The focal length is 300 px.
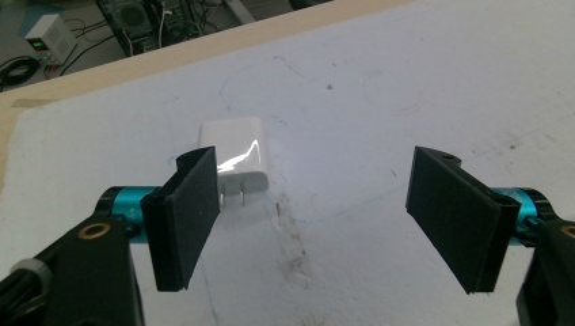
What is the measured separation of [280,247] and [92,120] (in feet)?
0.679

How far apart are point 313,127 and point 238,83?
0.090 metres

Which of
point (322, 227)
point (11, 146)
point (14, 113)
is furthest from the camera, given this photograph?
point (14, 113)

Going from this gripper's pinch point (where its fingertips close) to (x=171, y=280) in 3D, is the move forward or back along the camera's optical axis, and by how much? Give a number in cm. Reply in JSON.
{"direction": "back", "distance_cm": 4.0}

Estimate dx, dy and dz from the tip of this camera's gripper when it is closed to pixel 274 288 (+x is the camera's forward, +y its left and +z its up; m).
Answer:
(0.062, 0.018, -0.072)

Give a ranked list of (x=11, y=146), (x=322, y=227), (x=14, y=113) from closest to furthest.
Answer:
(x=322, y=227), (x=11, y=146), (x=14, y=113)

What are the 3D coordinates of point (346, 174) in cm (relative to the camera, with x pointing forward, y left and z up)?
(21.5, -4.3, -0.8)

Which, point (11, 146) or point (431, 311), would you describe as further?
point (11, 146)

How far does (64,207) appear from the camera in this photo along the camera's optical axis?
0.697ft

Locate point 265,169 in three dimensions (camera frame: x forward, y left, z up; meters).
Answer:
(0.193, 0.015, -0.004)

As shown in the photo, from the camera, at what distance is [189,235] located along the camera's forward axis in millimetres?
77

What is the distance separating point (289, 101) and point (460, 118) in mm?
143

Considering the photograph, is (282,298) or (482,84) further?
(482,84)

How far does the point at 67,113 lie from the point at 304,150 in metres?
0.222

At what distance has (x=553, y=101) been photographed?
24.5cm

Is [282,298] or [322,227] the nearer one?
[282,298]

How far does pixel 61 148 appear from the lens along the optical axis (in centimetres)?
24.4

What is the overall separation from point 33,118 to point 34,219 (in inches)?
4.43

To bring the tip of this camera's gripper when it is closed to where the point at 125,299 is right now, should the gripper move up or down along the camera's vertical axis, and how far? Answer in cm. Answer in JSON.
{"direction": "down", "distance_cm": 2.0}

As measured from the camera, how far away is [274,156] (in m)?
0.228

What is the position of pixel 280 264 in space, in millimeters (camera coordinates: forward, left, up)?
(181, 5, -62)

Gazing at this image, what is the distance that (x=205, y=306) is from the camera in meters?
0.170

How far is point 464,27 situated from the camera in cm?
31.1

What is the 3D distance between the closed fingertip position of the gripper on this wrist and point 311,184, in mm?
102

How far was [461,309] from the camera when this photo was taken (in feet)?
0.531

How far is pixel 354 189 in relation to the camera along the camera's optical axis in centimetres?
20.8

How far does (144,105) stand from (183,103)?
0.122ft
